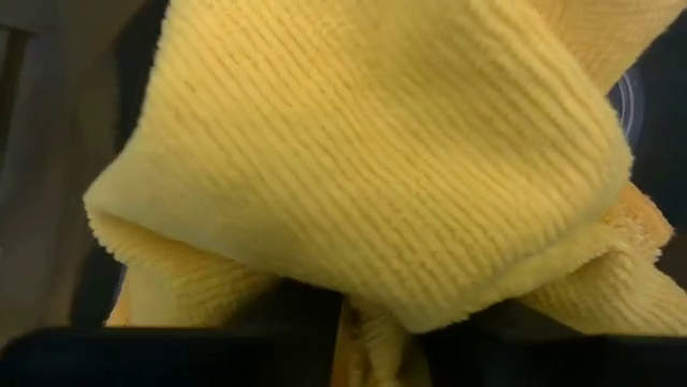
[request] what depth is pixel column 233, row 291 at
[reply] 6.9 cm
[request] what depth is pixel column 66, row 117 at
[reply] 11.7 cm
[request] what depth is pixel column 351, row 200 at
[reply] 6.1 cm
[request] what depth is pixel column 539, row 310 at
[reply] 7.2 cm
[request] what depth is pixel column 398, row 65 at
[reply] 6.3 cm
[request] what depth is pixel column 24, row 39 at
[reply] 11.3 cm
